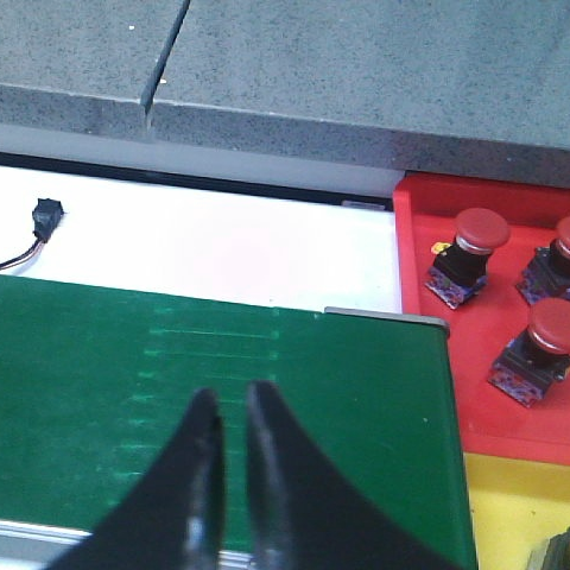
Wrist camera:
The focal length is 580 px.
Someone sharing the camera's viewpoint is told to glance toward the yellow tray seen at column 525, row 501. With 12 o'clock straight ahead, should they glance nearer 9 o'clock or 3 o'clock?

3 o'clock

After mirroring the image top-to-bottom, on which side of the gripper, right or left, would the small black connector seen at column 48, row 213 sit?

left

